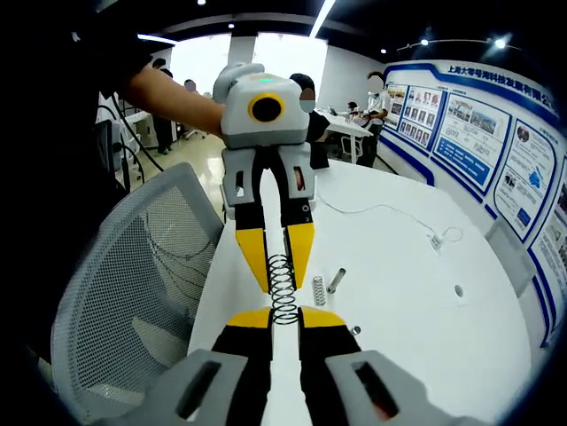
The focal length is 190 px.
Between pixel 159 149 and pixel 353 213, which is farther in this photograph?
pixel 159 149

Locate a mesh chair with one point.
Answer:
(141, 266)

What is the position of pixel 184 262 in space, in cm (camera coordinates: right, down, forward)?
(-18.6, 7.7, 29.9)

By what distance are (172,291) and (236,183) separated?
24.0 cm

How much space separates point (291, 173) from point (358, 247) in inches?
12.16

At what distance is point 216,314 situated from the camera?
0.243 m

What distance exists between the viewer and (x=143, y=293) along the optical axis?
0.664 feet

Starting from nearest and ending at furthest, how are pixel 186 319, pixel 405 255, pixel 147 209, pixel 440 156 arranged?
1. pixel 147 209
2. pixel 186 319
3. pixel 405 255
4. pixel 440 156

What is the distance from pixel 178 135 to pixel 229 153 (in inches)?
173.84

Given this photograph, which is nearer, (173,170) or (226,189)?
(226,189)

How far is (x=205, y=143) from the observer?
10.306ft

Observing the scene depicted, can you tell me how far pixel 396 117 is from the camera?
3.021 m

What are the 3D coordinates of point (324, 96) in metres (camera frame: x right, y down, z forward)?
(0.926, -3.006, 3.777)

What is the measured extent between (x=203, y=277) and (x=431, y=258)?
569mm

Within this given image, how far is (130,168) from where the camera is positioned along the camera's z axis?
6.091ft

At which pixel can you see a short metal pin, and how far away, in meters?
(337, 280), 0.281 meters

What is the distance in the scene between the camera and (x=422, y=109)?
2.179 meters

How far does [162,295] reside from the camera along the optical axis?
0.769 feet

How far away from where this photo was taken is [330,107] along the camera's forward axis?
306.0 centimetres
